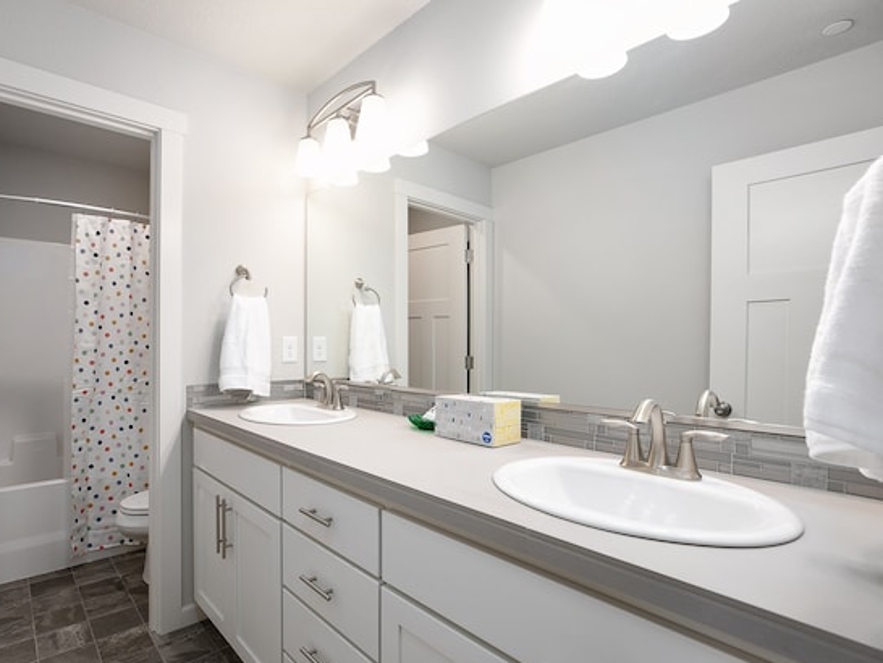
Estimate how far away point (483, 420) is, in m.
1.265
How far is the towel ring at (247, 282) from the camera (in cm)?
207.2
